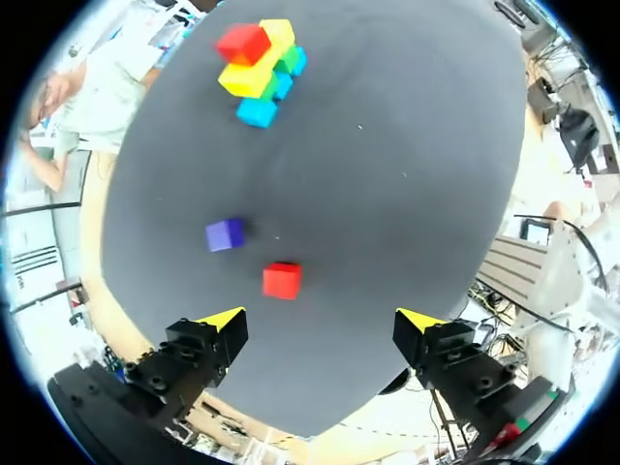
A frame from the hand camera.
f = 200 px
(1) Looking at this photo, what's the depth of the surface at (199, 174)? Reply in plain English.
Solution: It's 23.1 centimetres away.
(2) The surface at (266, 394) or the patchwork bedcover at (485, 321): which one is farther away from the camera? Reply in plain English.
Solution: No patchwork bedcover in view, so I can't say.
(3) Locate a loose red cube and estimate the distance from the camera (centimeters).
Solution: (282, 279), 20.0 centimetres
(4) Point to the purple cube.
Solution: (225, 233)
